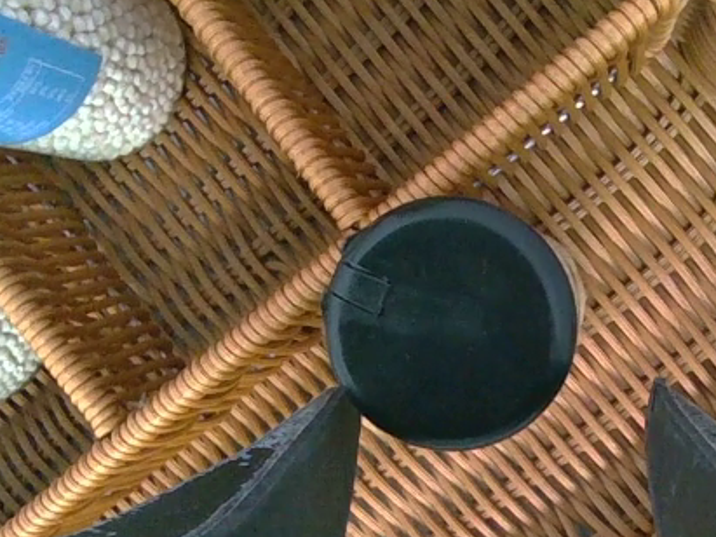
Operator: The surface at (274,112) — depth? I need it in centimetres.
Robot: 18.4 cm.
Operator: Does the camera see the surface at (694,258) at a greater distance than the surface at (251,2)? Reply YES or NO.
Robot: NO.
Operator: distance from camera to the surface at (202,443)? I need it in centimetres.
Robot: 25.2 cm.
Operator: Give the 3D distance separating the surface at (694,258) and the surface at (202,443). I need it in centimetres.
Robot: 16.4 cm.
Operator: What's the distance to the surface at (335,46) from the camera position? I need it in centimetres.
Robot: 23.3 cm.
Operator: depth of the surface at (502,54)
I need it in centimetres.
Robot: 22.1 cm.
